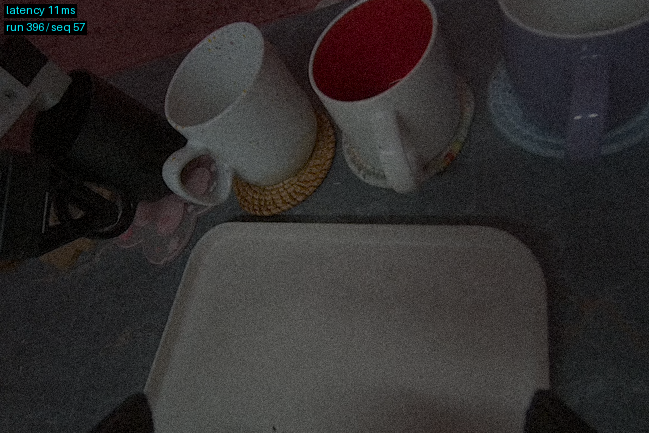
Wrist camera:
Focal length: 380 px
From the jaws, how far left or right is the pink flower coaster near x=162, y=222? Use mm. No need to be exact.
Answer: Left by 167 mm.
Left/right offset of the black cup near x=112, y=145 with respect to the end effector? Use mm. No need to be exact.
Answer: Left by 175 mm.
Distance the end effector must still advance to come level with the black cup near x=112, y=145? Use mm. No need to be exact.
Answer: 238 mm.
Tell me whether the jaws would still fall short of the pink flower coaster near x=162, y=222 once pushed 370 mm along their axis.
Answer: No.
